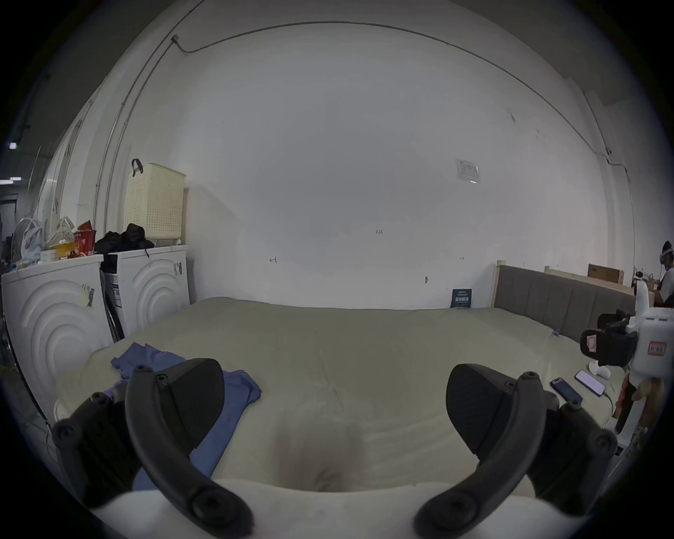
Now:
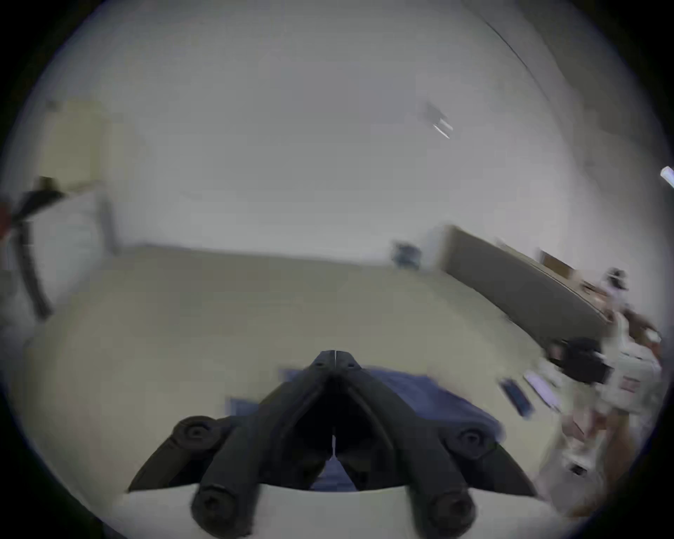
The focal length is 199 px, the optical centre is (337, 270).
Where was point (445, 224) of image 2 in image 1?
[495, 265]
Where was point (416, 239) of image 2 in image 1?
[468, 282]
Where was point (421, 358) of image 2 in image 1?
hidden
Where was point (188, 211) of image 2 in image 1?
[268, 268]
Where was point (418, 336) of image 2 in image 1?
[476, 358]
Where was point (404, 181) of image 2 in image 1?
[449, 231]
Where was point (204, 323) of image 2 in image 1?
[296, 352]
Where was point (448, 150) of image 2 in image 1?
[481, 194]
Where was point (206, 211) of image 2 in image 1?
[284, 268]
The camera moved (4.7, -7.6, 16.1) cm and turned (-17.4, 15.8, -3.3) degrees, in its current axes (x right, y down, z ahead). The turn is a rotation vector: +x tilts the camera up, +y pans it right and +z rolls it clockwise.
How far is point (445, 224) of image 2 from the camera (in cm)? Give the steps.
Match in image 1: (495, 265)
Lens distortion: too large to triangulate
Estimated depth ~ 127.2 cm
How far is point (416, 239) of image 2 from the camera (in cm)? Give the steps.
Match in image 1: (468, 282)
Lens distortion: too large to triangulate
Estimated depth ~ 125.2 cm
